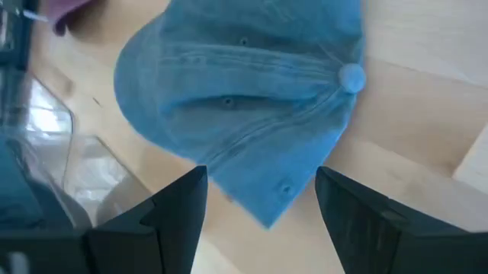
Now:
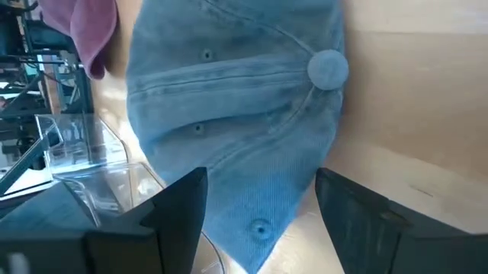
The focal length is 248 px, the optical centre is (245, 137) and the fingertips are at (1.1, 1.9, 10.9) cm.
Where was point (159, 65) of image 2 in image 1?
[197, 38]
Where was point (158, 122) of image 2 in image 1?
[191, 87]
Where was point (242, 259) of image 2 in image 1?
[263, 214]
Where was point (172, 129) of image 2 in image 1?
[207, 97]
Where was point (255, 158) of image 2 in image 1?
[283, 132]
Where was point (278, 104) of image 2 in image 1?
[307, 96]
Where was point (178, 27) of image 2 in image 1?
[227, 12]
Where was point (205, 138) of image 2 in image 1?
[236, 109]
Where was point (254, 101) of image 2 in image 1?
[290, 89]
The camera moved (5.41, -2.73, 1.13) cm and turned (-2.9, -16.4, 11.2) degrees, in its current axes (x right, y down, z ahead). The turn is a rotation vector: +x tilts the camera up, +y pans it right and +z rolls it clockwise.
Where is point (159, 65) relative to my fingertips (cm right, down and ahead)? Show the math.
Same point in image 1: (197, 38)
Lens distortion: small
With the camera's turn undone = (197, 38) rotated by (2.9, 16.4, -11.2) degrees = (248, 30)
Parallax in x = 248 - 159 = 89 px
Pixels from centre = 248 - 245 = 3 px
Depth = (focal length · move right - pixels from centre · move ahead) / parallax = (248 · 5.41 - 3 · 1.13) / 89 = (1341.68 - 3.39) / 89 = 1338.29 / 89 = 15.0 cm
Right of the camera = (x - centre x) · depth / focal length = (159 - 245) · 15.0 / 248 = -5.2 cm
Down from the camera = (y - centre y) · depth / focal length = (65 - 137) · 15.0 / 248 = -4.4 cm
Offset = (right, down, depth) - fingertips = (-5.2, -4.4, 15.0) - (1.1, 1.9, 10.9) = (-6.3, -6.3, 4.1) cm
If I closed now, would that point be between the fingertips? no
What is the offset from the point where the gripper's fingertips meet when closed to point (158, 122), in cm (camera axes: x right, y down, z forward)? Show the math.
Same point in image 1: (191, 87)
Lens distortion: small
With the camera's turn undone = (191, 87) rotated by (2.9, 16.4, -11.2) degrees = (252, 80)
Parallax in x = 252 - 158 = 94 px
Pixels from centre = 252 - 245 = 7 px
Depth = (focal length · move right - pixels from centre · move ahead) / parallax = (248 · 5.41 - 7 · 1.13) / 94 = (1341.68 - 7.91) / 94 = 1333.77 / 94 = 14.2 cm
Right of the camera = (x - centre x) · depth / focal length = (158 - 245) · 14.2 / 248 = -5.0 cm
Down from the camera = (y - centre y) · depth / focal length = (122 - 137) · 14.2 / 248 = -0.9 cm
Offset = (right, down, depth) - fingertips = (-5.0, -0.9, 14.2) - (1.1, 1.9, 10.9) = (-6.1, -2.8, 3.3) cm
If I closed now, would that point be between the fingertips? no
